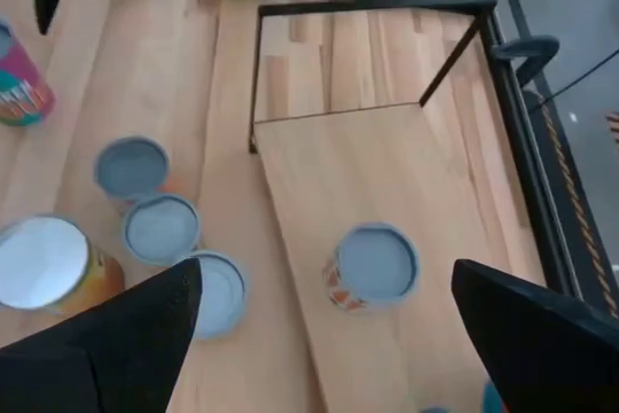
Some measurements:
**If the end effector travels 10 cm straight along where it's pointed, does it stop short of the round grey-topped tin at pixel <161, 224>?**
Yes.

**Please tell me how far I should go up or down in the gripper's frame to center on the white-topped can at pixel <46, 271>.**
Down 2.8 in.

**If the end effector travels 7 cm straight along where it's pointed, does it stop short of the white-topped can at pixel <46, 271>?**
Yes.

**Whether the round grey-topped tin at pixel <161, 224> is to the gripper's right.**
No.

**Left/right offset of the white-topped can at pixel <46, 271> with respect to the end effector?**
Left 7.1 in.

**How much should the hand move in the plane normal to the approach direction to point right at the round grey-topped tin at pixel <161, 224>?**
Left 5.1 in, down 2.7 in.

